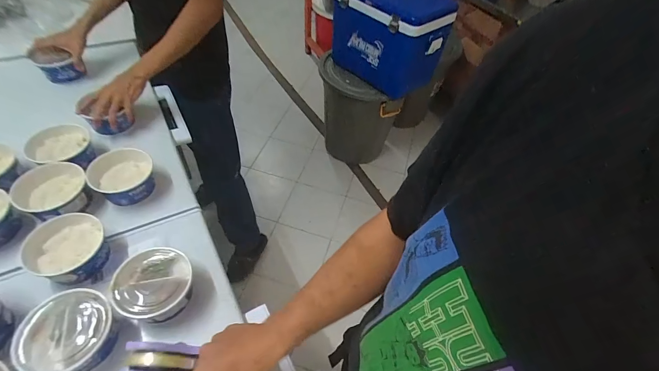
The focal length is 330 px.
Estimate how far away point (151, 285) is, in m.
0.552
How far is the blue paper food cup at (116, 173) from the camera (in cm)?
74.6
